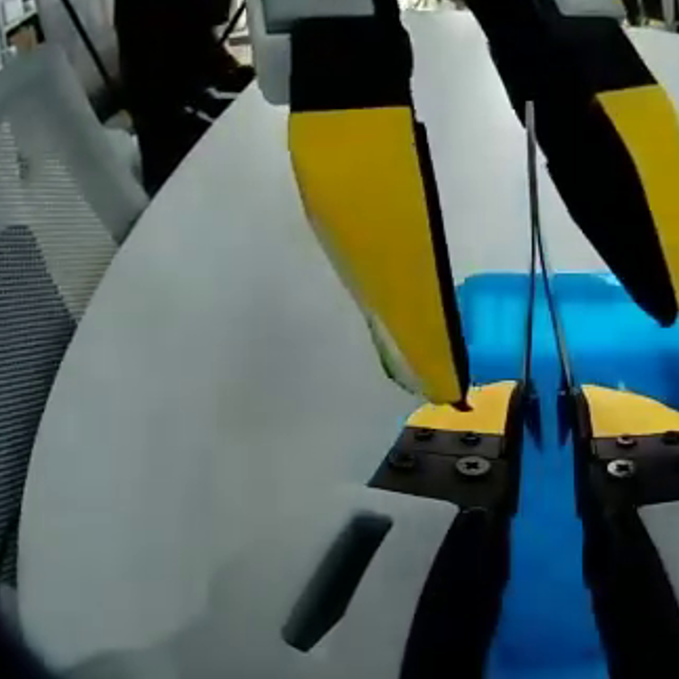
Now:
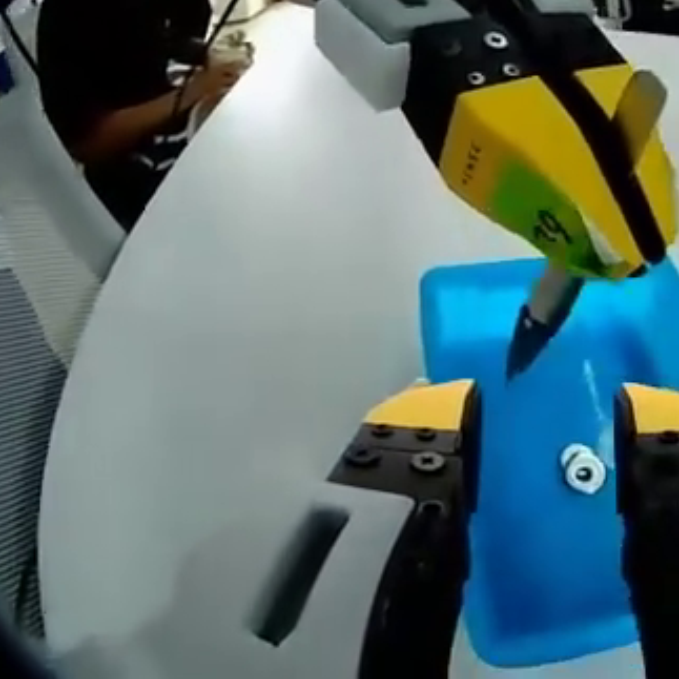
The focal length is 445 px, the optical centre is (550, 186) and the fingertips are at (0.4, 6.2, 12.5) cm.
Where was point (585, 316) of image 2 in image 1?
[629, 337]
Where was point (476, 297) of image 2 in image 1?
[521, 310]
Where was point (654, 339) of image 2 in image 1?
out of view
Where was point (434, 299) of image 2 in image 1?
[477, 310]
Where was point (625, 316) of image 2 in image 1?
[672, 340]
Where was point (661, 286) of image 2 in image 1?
out of view
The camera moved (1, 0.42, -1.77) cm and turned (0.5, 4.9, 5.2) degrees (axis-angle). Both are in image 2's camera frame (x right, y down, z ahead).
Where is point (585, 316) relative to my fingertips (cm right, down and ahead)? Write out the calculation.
Same point in image 1: (629, 337)
Lens distortion: too large to triangulate
Depth ≈ 23.1 cm
Right of the camera ≈ 1.9 cm
Down from the camera ≈ 7.0 cm
Offset = (right, down, depth) - fingertips = (1.9, 7.0, 23.1) - (0.4, 6.2, 12.5) = (1.5, 0.8, 10.6) cm
Between the fingers? no
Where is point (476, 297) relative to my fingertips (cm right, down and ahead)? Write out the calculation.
Same point in image 1: (521, 310)
Lens distortion: small
Without the rotation = (521, 310) rotated by (-0.5, -4.9, -5.2) degrees = (494, 319)
Disparity in y = 319 - 297 = 22 px
Pixels from centre = 319 - 186 = 133 px
Depth = (focal length · move down - pixels from centre · move ahead) / disparity = (445 · 0.42 - 133 · (-1.77)) / 22 = (186.9 - (-235.41)) / 22 = 422.31 / 22 = 19.2 cm
Right of the camera ≈ -3.3 cm
Down from the camera ≈ 4.9 cm
Offset = (right, down, depth) - fingertips = (-3.3, 4.9, 19.2) - (0.4, 6.2, 12.5) = (-3.7, -1.3, 6.7) cm
Between the fingers? no
